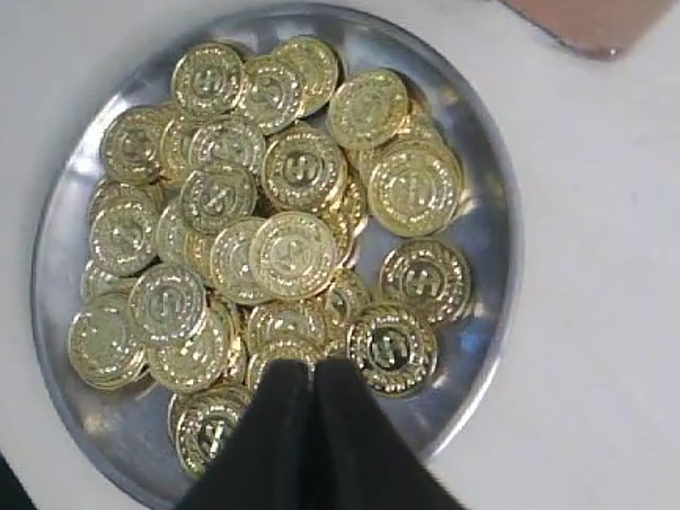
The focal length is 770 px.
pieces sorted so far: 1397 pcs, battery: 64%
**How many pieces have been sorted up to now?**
1397 pcs

**What depth would a depth sensor at the camera report for point x=239, y=101? Tell me briefly.**
Roughly 31.8 cm from the viewpoint.

**Let me know the depth of the coins near x=275, y=236. Tell me briefly.**
Its depth is about 29.8 cm.

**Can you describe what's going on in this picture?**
A round silver-coloured plate sits on a pale surface, holding a loose heap of shiny gold coins. Dark gripper fingers reach in from the bottom edge, over the lower part of the plate. A pinkish-brown object is partly visible at the top right corner.

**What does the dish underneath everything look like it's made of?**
It looks like shiny metal, possibly stainless steel.

**please estimate depth for point x=43, y=437
Tell me briefly.**
That's 32.4 cm.

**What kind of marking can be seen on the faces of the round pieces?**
They have a raised symbol in the middle with a ring of small raised marks around it.

